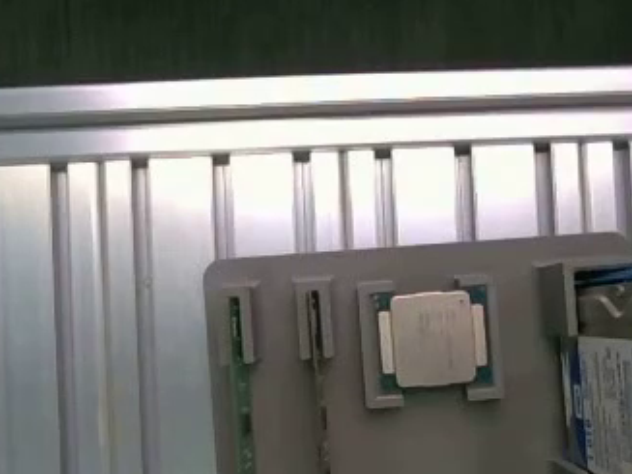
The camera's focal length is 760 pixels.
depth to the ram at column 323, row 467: 0.352 m
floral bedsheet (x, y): floral bedsheet not visible
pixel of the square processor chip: column 433, row 341
